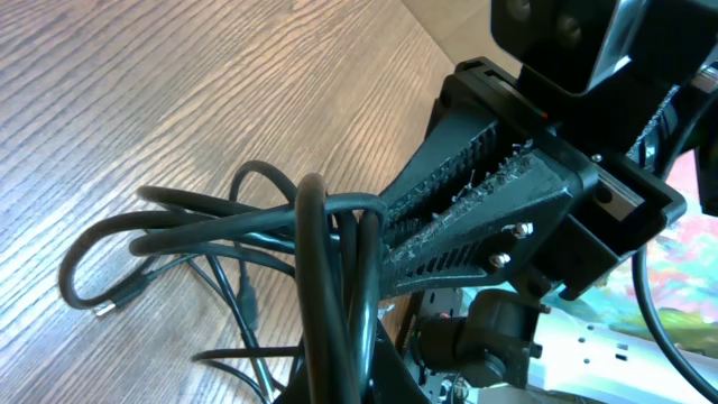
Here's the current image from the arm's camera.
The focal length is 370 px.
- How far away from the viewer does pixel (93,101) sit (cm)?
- approx. 32.5 cm
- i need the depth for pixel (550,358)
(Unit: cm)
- approx. 31.2 cm
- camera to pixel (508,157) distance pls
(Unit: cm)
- approx. 14.1 cm
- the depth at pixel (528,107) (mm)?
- approx. 143 mm
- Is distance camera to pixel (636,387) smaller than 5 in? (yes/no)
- no
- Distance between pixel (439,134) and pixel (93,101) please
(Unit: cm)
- approx. 33.5 cm
